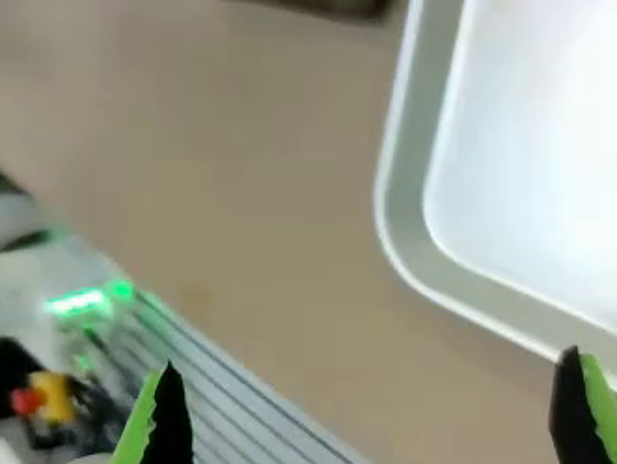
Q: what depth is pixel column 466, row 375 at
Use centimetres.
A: Roughly 36.4 centimetres from the viewpoint.
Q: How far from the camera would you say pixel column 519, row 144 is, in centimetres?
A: Estimated at 32.7 centimetres.
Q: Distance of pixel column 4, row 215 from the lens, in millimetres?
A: Approximately 2233 millimetres.
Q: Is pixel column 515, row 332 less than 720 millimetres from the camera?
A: yes
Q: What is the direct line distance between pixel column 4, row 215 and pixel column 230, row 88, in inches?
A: 80.3 inches
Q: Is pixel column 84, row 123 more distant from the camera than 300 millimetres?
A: yes
